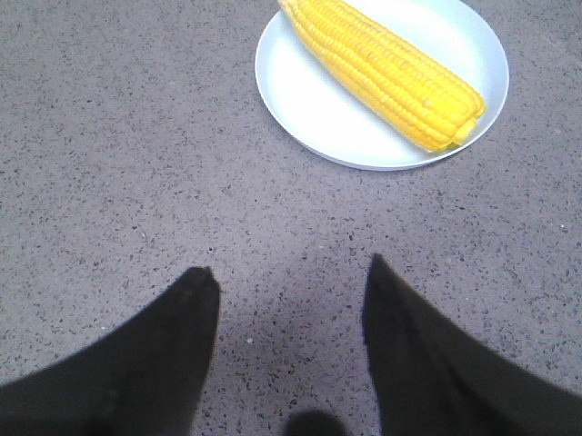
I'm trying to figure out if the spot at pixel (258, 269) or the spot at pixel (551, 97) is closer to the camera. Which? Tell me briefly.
It looks like the spot at pixel (258, 269) is nearer.
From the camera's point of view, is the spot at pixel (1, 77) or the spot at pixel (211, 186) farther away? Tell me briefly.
The spot at pixel (1, 77) is further away.
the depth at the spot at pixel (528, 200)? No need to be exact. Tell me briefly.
About 296 mm from the camera.
